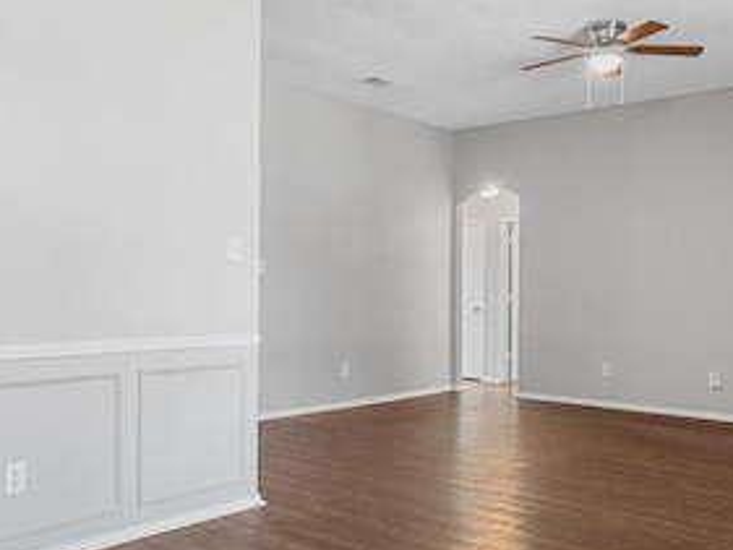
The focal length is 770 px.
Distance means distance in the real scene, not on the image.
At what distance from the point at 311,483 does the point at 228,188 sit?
1.76 m

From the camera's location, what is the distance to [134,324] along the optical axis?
340cm

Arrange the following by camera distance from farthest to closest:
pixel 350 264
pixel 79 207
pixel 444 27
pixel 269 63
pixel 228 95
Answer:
pixel 350 264 → pixel 269 63 → pixel 444 27 → pixel 228 95 → pixel 79 207

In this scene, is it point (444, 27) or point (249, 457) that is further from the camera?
point (444, 27)

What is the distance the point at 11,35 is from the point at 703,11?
398 cm

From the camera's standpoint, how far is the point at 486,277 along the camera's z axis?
9394 mm

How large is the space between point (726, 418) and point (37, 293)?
19.0ft

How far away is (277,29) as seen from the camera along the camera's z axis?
527 centimetres

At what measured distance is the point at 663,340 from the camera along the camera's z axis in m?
7.02

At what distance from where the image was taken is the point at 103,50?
3264 millimetres

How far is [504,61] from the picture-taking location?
587 centimetres

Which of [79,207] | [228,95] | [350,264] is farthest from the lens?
[350,264]

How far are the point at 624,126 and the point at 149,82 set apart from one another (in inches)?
203

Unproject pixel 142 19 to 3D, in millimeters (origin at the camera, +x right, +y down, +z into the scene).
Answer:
(-986, -1126, 3403)

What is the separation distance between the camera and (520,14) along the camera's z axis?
4860 mm

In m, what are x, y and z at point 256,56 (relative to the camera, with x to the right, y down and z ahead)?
(-0.55, -1.11, 3.89)

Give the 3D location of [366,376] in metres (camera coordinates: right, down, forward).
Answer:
(0.00, 0.99, 7.50)

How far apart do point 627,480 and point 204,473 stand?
8.07 feet

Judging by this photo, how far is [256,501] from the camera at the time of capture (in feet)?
12.9

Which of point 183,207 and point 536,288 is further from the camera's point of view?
point 536,288

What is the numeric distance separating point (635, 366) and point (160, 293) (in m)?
5.13

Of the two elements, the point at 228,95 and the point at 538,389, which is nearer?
the point at 228,95

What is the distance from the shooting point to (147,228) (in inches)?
135
